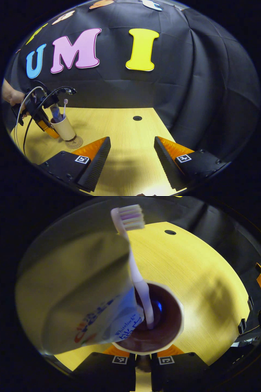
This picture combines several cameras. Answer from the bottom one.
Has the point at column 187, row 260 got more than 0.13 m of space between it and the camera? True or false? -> True.
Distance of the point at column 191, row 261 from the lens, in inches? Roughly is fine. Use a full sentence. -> From the viewpoint of this photo, the point at column 191, row 261 is 8 in away.
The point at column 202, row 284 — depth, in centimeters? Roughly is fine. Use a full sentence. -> From the viewpoint of this photo, the point at column 202, row 284 is 19 cm away.
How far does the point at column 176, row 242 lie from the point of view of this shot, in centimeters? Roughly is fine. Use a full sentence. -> The point at column 176, row 242 is at a depth of 24 cm.
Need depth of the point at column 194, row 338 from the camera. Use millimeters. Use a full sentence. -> From the lens, the point at column 194, row 338 is about 158 mm away.
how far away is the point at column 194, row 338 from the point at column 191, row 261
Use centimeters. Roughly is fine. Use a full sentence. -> The point at column 194, row 338 lies at a distance from the point at column 191, row 261 of about 27 cm.
